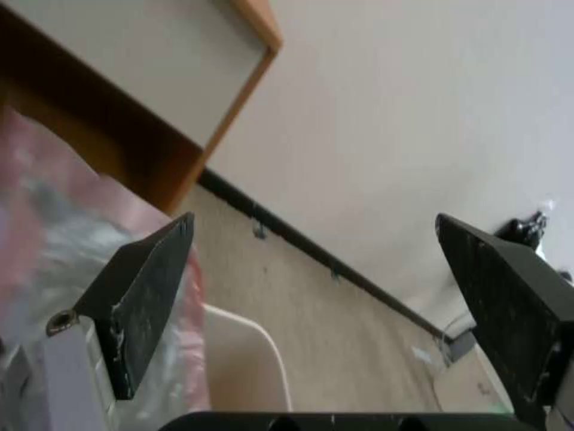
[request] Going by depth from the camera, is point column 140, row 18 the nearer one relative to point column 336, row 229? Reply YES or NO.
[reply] YES.
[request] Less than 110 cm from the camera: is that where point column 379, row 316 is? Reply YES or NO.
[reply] NO.
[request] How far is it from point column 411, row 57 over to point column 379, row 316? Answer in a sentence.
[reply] My estimate is 98.3 cm.
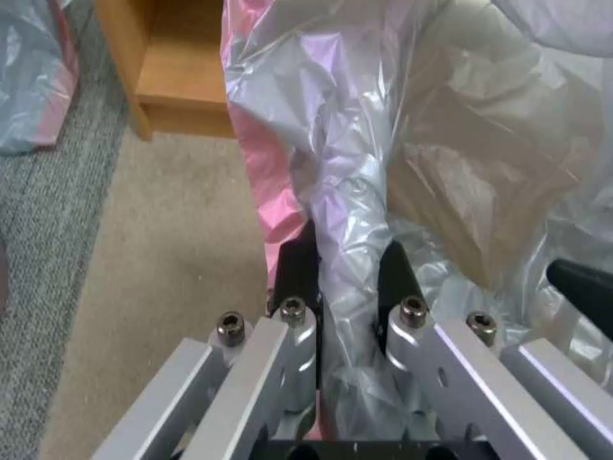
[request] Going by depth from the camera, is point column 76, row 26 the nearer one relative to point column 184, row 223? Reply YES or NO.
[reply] NO.
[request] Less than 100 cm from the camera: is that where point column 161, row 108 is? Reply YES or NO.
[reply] YES.
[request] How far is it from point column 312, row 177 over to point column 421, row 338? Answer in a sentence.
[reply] My estimate is 6.6 cm.
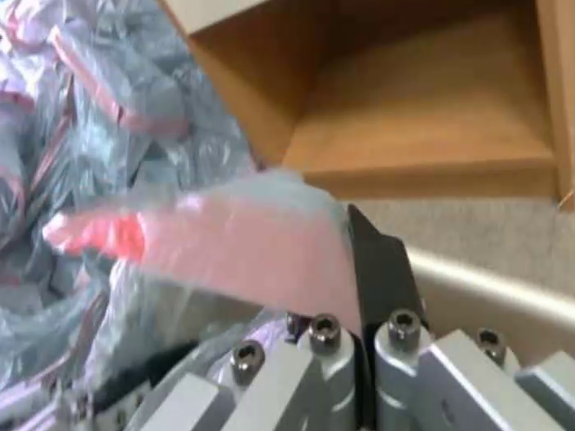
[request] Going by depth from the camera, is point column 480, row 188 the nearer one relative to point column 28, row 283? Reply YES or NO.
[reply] YES.
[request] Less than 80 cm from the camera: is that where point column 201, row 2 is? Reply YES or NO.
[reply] YES.
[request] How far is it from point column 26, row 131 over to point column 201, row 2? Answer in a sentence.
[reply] My estimate is 71.6 cm.
